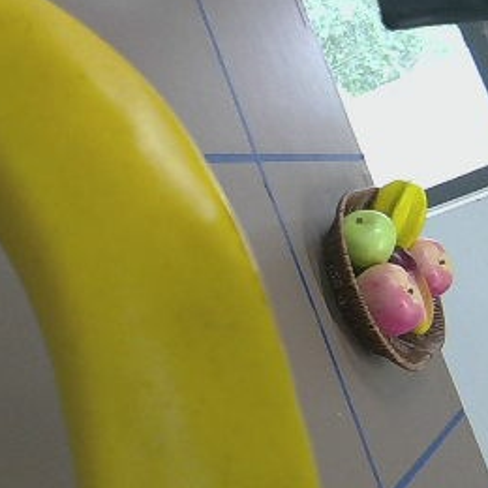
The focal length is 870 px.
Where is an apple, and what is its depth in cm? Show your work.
Location: (366, 229)
Edge pixels: (368, 211), (368, 265)
Apparent size = 265 − 211 = 54 px
Physical size ≈ 6.7 cm
Depth = focal length × physical size ÷ apparent size = 870 × 6.7 ÷ 54 = 107.9 cm
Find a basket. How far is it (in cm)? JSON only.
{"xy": [410, 351], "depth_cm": 107.5}
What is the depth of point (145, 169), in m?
0.156
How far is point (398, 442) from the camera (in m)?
1.025
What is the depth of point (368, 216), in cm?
105.4
